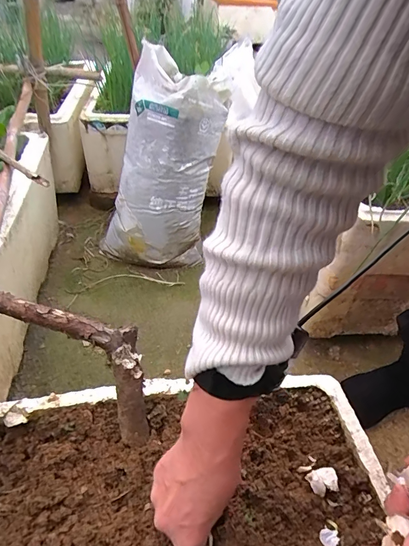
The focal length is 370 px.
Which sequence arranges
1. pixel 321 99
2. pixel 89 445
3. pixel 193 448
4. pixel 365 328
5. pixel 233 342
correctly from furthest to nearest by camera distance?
pixel 365 328
pixel 89 445
pixel 193 448
pixel 233 342
pixel 321 99

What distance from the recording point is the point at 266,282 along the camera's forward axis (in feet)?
0.82

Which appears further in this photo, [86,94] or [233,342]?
[86,94]

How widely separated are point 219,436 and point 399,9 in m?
0.28

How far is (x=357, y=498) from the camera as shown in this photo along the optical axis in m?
0.40

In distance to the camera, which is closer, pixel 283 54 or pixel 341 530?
pixel 283 54

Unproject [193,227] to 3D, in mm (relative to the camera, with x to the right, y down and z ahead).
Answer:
(-27, -113, 919)

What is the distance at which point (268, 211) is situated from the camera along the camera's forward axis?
0.772 feet

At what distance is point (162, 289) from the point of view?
914mm

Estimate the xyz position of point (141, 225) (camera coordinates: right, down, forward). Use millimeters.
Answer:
(-147, -111, 857)

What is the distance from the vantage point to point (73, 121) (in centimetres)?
103.8

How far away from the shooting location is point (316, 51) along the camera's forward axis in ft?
0.61

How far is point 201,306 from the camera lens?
287mm

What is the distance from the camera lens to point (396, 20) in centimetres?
16.5

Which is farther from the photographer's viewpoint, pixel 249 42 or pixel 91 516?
pixel 249 42

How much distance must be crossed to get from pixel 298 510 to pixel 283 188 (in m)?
0.34

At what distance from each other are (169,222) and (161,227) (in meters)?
0.02

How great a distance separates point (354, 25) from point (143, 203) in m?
0.69

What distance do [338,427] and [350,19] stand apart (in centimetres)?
42.1

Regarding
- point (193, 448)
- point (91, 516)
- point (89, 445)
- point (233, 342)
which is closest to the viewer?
point (233, 342)

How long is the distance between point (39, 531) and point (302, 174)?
1.269 ft

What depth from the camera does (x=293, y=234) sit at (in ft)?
0.80

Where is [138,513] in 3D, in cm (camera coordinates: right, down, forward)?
(-6.7, 24.3, 37.0)
